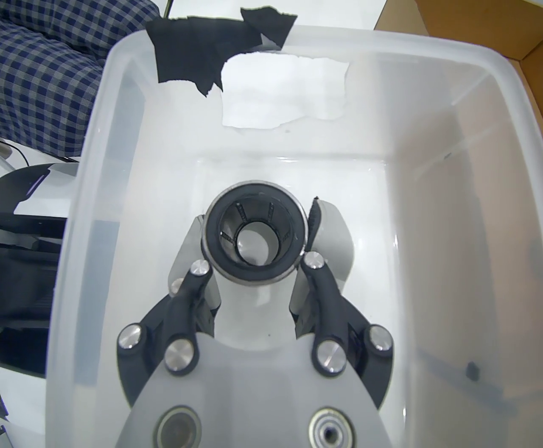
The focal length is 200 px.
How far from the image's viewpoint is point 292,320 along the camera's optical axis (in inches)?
6.05

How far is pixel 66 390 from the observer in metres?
0.064

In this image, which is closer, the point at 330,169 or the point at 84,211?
the point at 84,211

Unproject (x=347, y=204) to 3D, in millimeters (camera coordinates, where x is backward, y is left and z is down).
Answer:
(-173, -70, -11)

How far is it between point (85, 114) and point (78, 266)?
0.364 m

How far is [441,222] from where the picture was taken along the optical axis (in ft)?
0.413

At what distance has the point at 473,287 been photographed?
10.2 cm

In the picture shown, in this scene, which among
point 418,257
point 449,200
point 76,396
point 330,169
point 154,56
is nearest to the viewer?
point 76,396

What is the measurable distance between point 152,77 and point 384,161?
0.605 ft

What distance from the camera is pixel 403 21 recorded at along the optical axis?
0.157m

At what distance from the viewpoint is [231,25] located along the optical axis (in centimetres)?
8.5

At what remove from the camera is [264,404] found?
0.158 ft

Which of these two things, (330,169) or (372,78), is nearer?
(372,78)

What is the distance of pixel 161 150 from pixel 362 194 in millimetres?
164

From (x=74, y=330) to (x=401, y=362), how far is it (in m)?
0.202

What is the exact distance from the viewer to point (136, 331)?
0.067 metres

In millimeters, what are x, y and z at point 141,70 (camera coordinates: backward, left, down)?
(-97, 63, -74)
